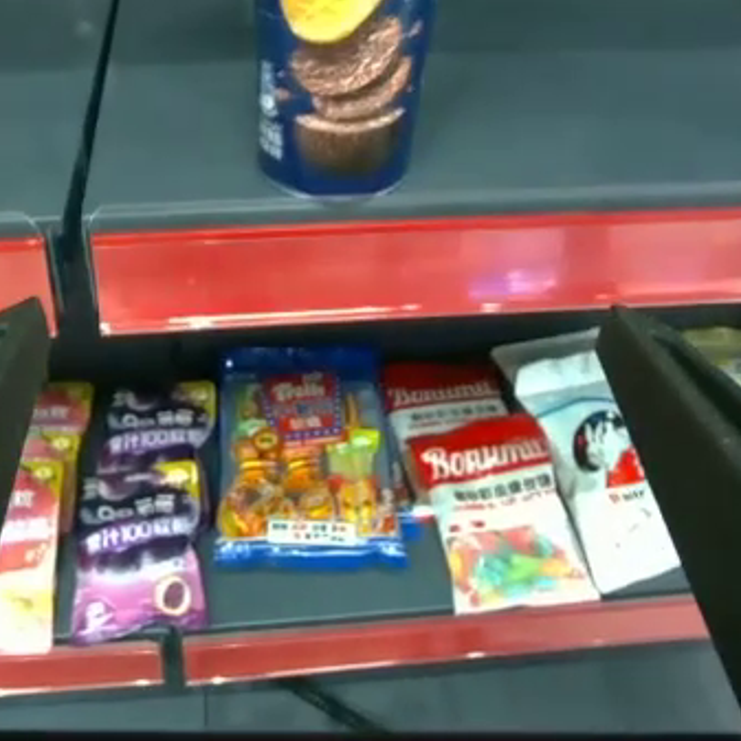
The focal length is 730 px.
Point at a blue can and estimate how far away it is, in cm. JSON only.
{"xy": [346, 3], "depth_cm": 24.0}
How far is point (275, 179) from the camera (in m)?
0.30
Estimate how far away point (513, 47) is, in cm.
39.5
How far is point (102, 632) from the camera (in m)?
0.58
